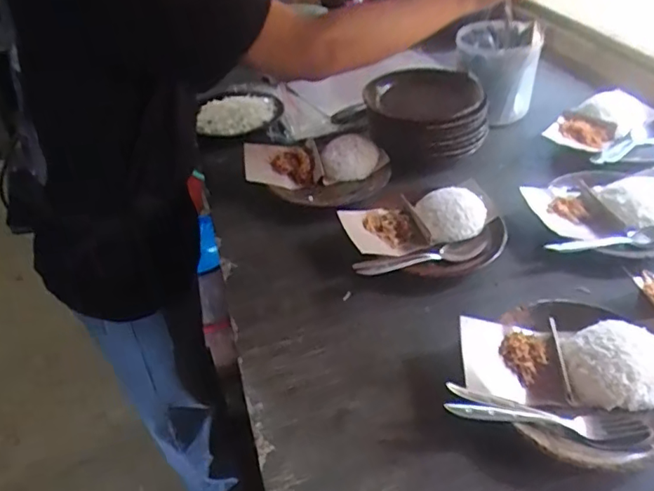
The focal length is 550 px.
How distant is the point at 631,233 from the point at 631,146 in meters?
0.247

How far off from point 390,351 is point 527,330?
14.5 cm

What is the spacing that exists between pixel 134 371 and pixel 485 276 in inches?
26.64

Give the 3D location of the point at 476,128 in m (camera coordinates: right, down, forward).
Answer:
(0.233, -0.182, 0.851)

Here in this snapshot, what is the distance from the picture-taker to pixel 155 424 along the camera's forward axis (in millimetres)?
1122

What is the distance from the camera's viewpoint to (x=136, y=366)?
3.296ft

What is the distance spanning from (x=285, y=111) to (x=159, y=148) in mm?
273

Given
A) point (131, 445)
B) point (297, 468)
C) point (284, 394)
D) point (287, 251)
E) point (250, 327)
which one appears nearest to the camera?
point (297, 468)

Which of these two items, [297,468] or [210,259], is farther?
[210,259]

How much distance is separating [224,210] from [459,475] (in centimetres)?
51.4

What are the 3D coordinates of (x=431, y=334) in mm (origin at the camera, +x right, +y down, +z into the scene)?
(117, 100, 608)

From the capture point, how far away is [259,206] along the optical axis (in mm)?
831

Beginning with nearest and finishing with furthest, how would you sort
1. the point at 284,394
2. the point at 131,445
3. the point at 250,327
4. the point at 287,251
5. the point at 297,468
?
the point at 297,468, the point at 284,394, the point at 250,327, the point at 287,251, the point at 131,445

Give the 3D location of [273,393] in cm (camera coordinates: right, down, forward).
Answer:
(-5.6, 15.4, 56.9)

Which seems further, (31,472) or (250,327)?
(31,472)

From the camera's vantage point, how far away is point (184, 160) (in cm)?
87.7

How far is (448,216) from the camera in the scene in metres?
0.716

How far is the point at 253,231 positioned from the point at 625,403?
51.0 cm

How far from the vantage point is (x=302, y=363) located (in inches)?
23.47

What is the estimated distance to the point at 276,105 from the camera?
1.032 meters

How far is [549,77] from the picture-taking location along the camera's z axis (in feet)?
3.805

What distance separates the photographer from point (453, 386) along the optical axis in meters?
0.518

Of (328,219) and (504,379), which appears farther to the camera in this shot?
(328,219)
